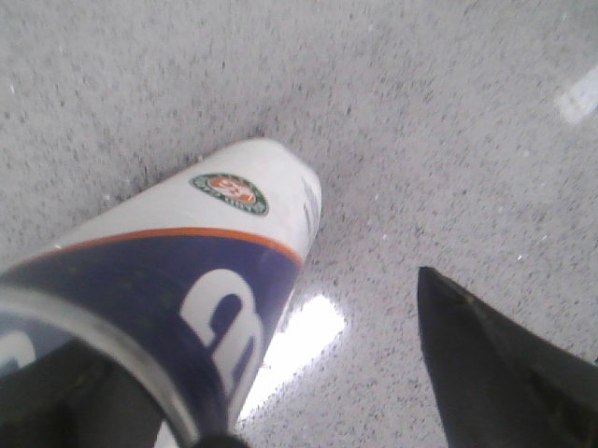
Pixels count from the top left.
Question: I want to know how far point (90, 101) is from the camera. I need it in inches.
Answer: Looks like 11.4 inches.

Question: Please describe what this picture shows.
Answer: The picture shows a rounded white and navy blue object with an orange stripe and a small oval logo on a speckled grey surface, with blurred dark gripper fingers at the lower edge.

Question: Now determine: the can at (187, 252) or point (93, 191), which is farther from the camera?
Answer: Point (93, 191), I'd say.

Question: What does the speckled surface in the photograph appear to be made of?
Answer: Polished stone or a similar composite

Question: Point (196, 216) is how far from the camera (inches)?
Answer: 5.3 inches, roughly.

